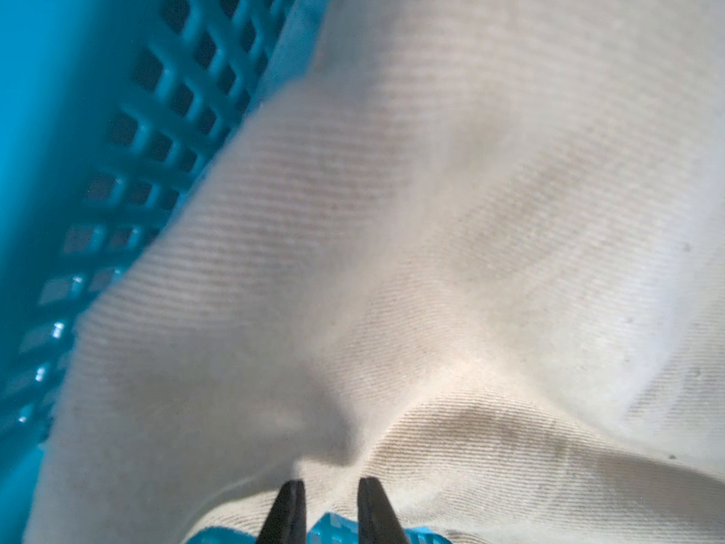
Calculate the distance from the spot at pixel (649,304) to the spot at pixel (606,473).
Options: 6.7 centimeters | 10.7 centimeters
=> 6.7 centimeters
Compare the depth of the spot at pixel (649,304) and the spot at pixel (678,424). Which is farther?
Options: the spot at pixel (678,424) | the spot at pixel (649,304)
=> the spot at pixel (678,424)
How far from the camera would you say the spot at pixel (656,395) is?
Options: 5.0 centimeters | 9.7 centimeters | 36.7 centimeters | 18.9 centimeters
=> 9.7 centimeters
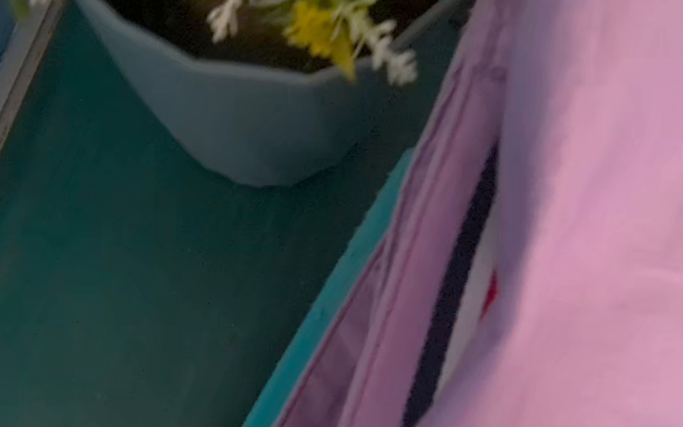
Calculate the distance from the spot at pixel (265,261) to the spot at pixel (220,318).
Options: 1.9 centimeters | 3.3 centimeters | 0.7 centimeters | 1.1 centimeters
=> 3.3 centimeters
Compare the depth of the spot at pixel (220,318) and the spot at pixel (560,65). Which is farther?
Options: the spot at pixel (220,318) | the spot at pixel (560,65)
=> the spot at pixel (220,318)
How far from the camera would you say the spot at pixel (121,356) is?
Options: 44.6 centimeters | 24.6 centimeters
=> 24.6 centimeters
